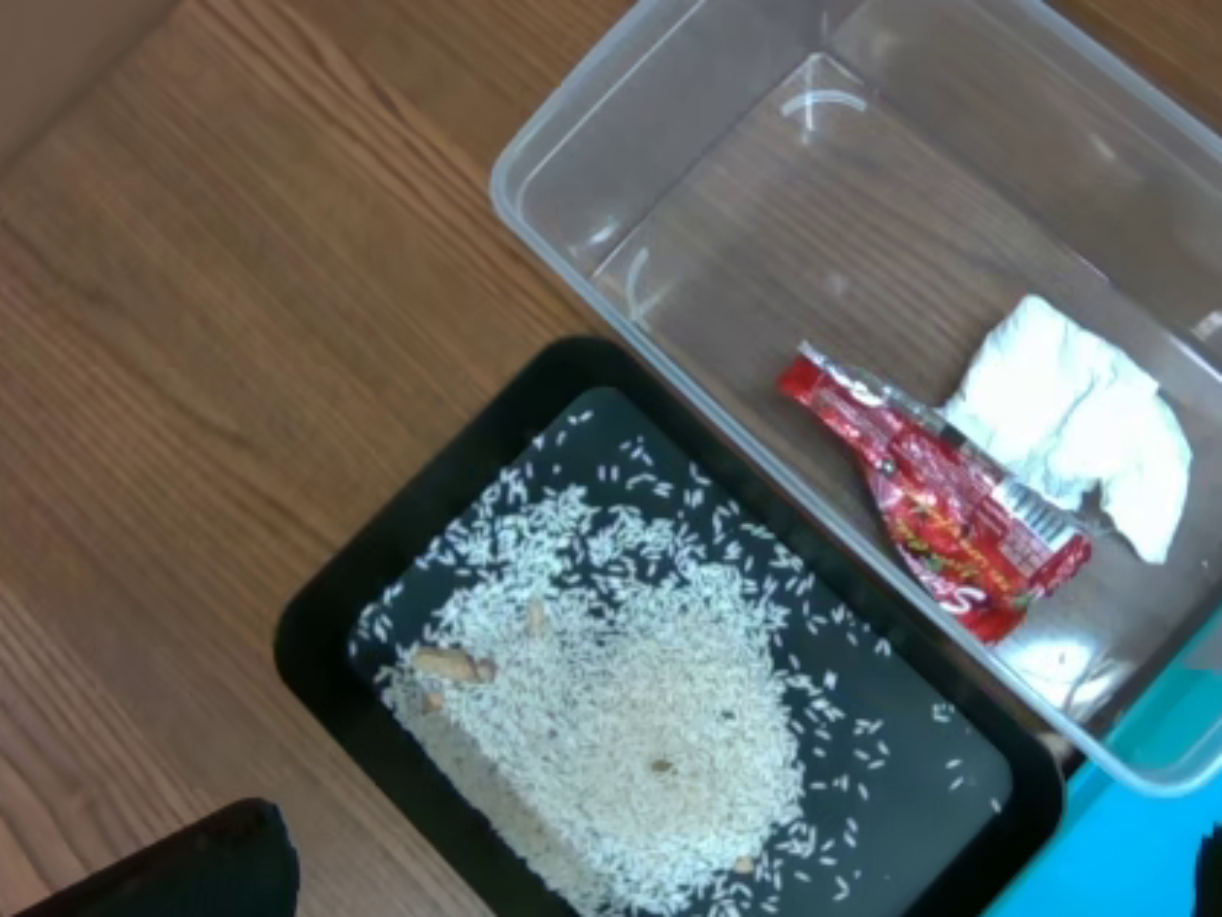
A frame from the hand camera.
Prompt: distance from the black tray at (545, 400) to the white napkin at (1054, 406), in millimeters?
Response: The straight-line distance between the black tray at (545, 400) and the white napkin at (1054, 406) is 213 millimeters.

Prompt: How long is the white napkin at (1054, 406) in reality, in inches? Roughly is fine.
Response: The estimate for the length of the white napkin at (1054, 406) is 4 inches.

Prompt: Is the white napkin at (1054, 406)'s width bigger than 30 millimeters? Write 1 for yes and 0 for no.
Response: 1

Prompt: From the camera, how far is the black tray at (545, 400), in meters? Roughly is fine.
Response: From the lens, the black tray at (545, 400) is about 0.41 meters away.

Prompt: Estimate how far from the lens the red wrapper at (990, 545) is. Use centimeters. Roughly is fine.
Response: The red wrapper at (990, 545) has a depth from the camera of 36 centimeters.

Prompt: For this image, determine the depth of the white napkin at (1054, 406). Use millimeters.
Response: The white napkin at (1054, 406) is at a depth of 372 millimeters.

